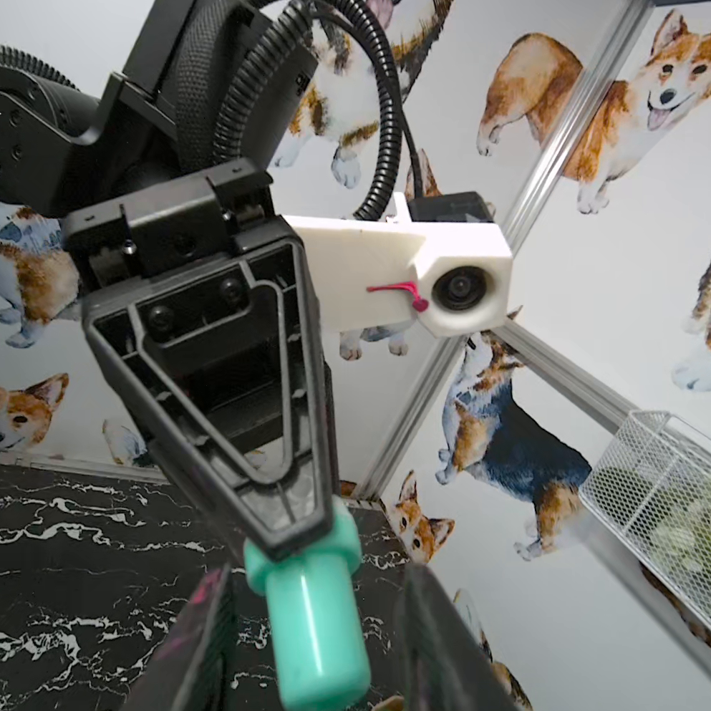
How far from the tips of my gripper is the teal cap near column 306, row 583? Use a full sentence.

From the fingertips, the distance to the teal cap near column 306, row 583 comes to 0.005 metres.

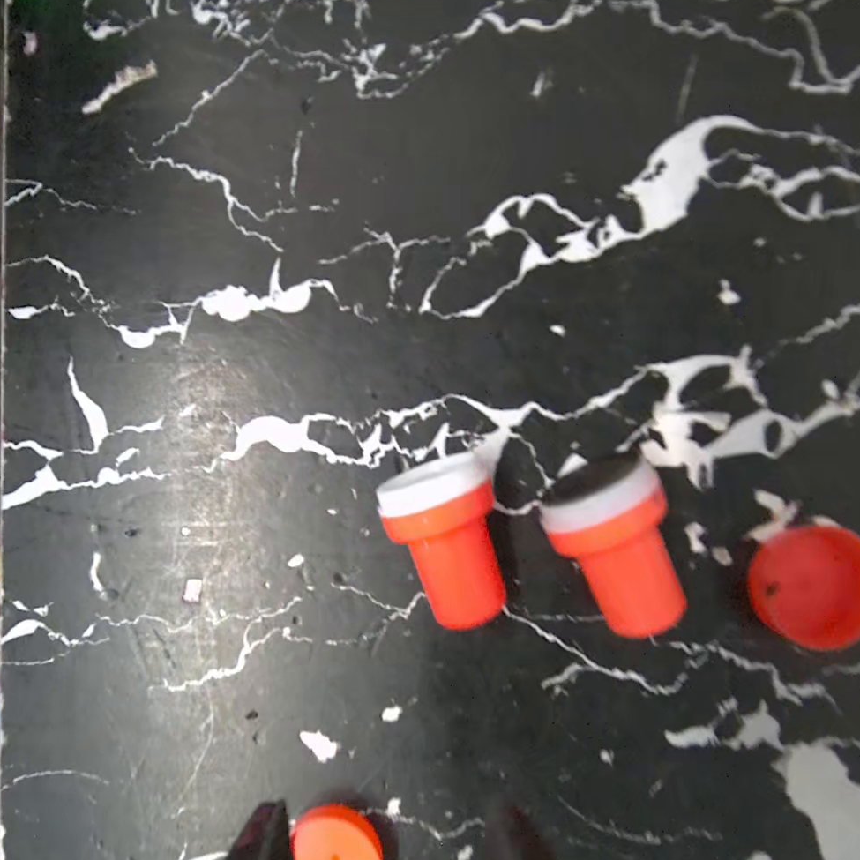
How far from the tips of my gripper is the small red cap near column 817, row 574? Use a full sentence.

From the fingertips, the distance to the small red cap near column 817, row 574 comes to 0.113 metres.

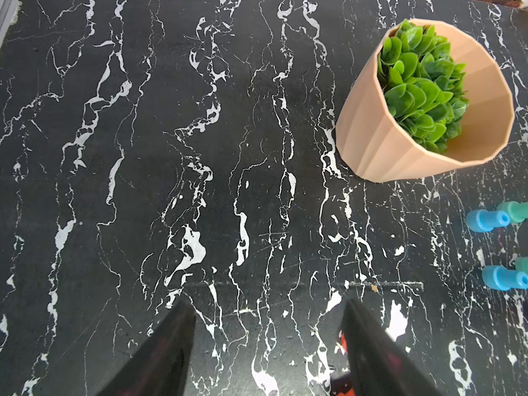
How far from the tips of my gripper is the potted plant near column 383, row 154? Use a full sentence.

From the fingertips, the distance to the potted plant near column 383, row 154 comes to 0.183 metres.

